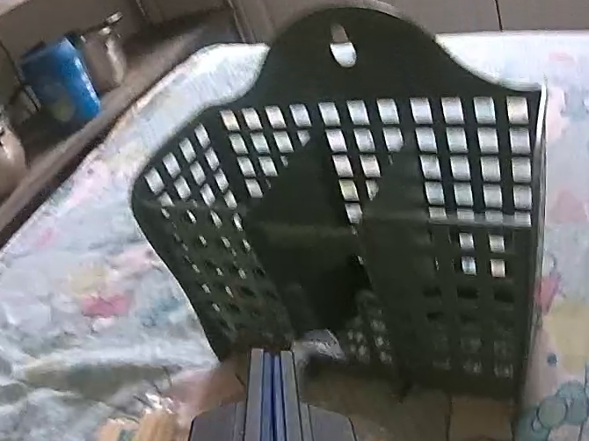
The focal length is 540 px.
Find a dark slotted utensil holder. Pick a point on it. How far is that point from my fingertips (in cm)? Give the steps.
Where the fingertips would meet: pixel (274, 383), depth ≈ 12.9 cm
Dark slotted utensil holder: pixel (286, 241), depth ≈ 21.7 cm
Forward = object depth - fingertip depth = 21.7 - 12.9 = 8.8 cm
Right of the fingertips ≈ 0.6 cm
Down from the fingertips ≈ -3.4 cm
Total distance = √(forward² + right² + down²) = √(8.8² + 0.6² + (-3.4)²) = 9.5 cm
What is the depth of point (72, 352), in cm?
34.7
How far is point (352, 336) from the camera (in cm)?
25.0
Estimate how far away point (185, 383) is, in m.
0.297
